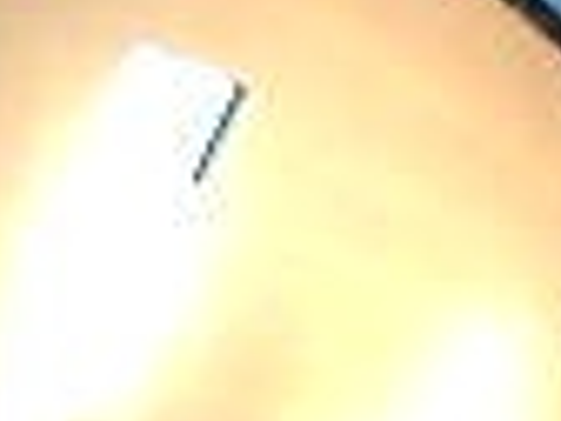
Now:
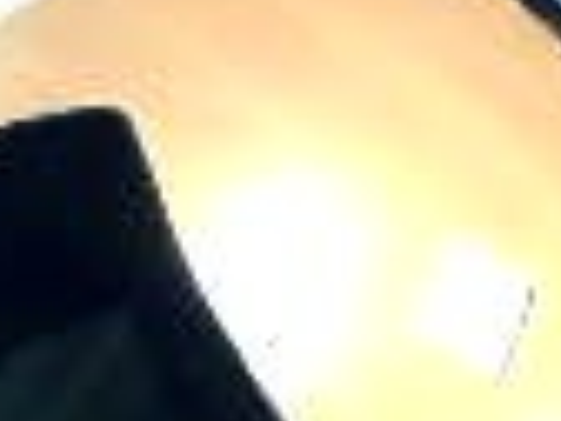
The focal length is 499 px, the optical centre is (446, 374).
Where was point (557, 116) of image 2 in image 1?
out of view
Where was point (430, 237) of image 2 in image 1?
[113, 56]
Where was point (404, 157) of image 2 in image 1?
out of view
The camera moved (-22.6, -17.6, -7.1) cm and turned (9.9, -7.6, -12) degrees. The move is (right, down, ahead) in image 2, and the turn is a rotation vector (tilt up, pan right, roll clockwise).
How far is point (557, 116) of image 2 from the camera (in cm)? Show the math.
Same point in image 1: out of view, so can't triangulate
Estimated depth ≈ 84.4 cm
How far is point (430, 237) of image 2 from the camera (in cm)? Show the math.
Same point in image 1: (113, 56)
Lens distortion: too large to triangulate
Estimated depth ≈ 62.6 cm
